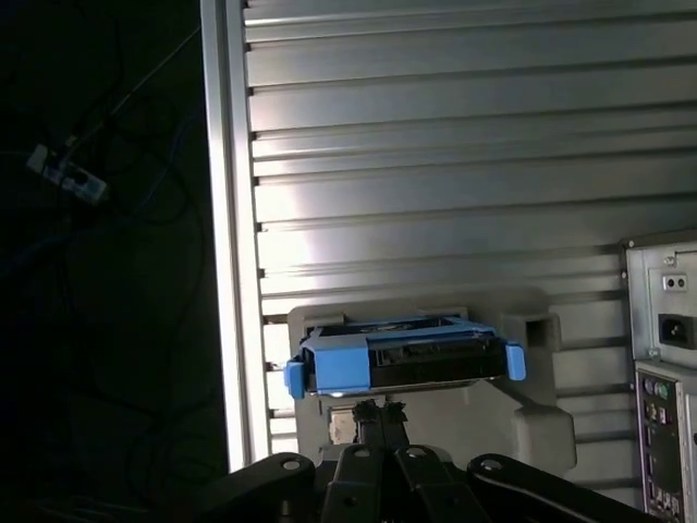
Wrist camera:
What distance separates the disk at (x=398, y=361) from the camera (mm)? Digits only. 209
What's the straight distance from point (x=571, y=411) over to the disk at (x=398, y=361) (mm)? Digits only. 234
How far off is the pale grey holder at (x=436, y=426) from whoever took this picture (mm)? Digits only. 351
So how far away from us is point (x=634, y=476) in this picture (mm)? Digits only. 356
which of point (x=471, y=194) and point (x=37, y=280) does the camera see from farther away point (x=37, y=280)
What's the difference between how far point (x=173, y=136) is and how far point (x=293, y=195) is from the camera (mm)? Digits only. 820
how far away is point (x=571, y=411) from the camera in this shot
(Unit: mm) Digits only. 359
